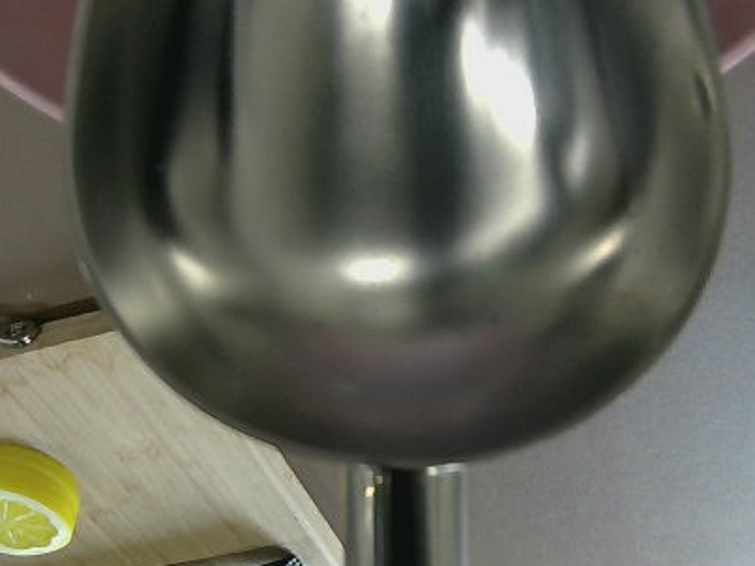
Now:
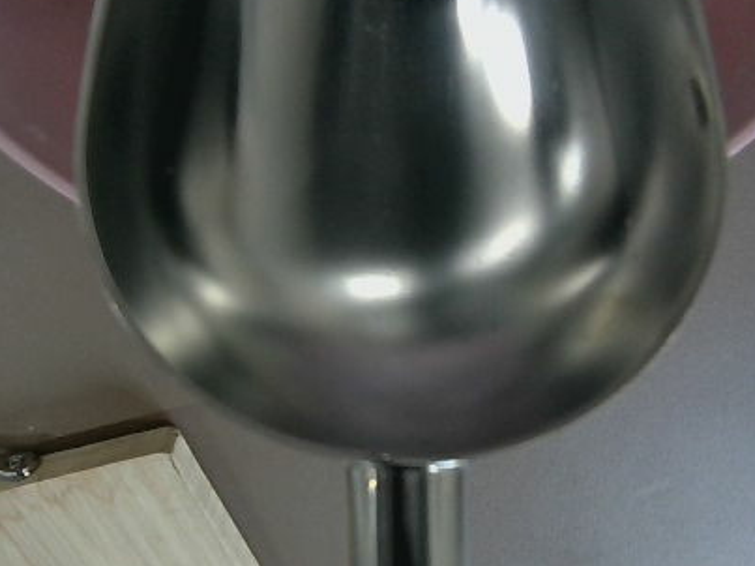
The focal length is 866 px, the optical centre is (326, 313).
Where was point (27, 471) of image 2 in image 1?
[28, 338]
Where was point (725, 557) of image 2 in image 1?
[724, 422]
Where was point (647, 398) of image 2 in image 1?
hidden
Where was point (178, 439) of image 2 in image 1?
hidden
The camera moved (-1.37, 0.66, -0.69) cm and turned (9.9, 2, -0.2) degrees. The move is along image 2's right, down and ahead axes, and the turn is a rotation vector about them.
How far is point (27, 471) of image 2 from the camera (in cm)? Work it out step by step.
Match in image 1: (28, 338)
Lens distortion: small
Without the rotation = (28, 338) rotated by (-9.9, -2, 0.2) degrees = (-13, 490)
Shift in x = -13 - 27 = -40 px
Pixels from centre = -13 - 326 = -339 px
Depth = (focal length * move right - pixels from centre * move ahead) / shift = (866 * (-1.37) - (-339) * (-0.69)) / (-40) = (-1186.42 - 233.91) / (-40) = -1420.33 / (-40) = 35.5 cm
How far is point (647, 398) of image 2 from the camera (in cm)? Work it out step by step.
Match in image 1: hidden, so can't triangulate
Depth by eye ~ 32.9 cm
